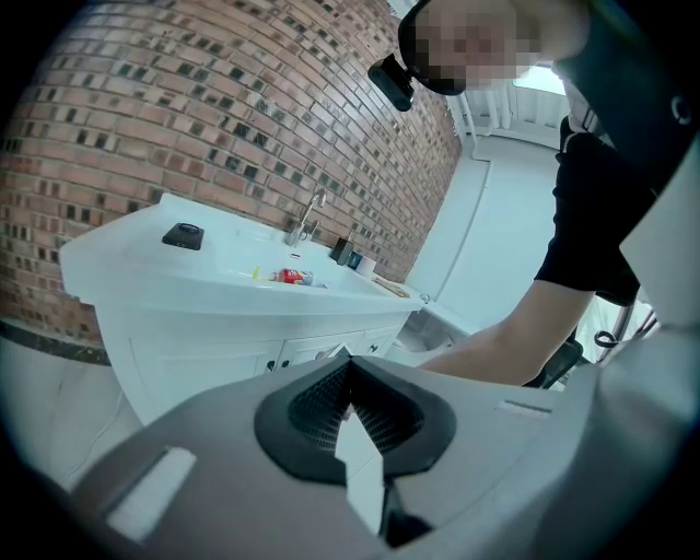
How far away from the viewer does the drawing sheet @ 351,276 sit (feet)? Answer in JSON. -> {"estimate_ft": null}
